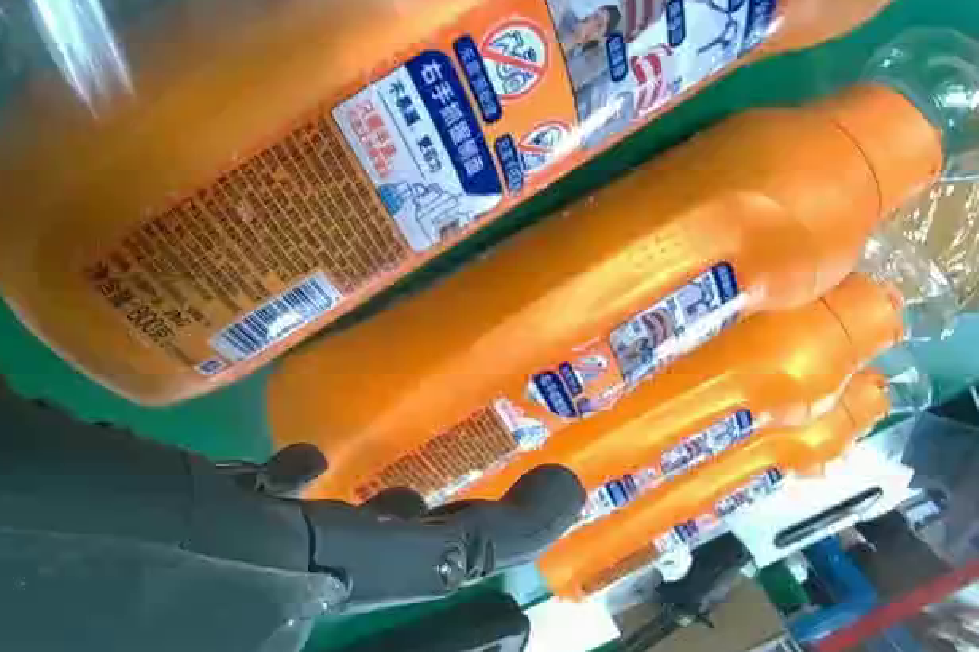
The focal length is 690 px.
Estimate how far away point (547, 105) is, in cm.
15.1
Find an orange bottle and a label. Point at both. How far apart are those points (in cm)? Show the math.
Orange bottle: at (587, 562), depth ≈ 47.0 cm
Label: at (553, 69), depth ≈ 14.6 cm
Difference across the image ≈ 23.5 cm
Depth difference = 47.0 − 14.6 = 32.4 cm
Straight-line distance = √(difference across the image² + depth difference²) = √(23.5² + 32.4²) = 40.0 cm
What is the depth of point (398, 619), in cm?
66.7
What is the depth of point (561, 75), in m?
0.147
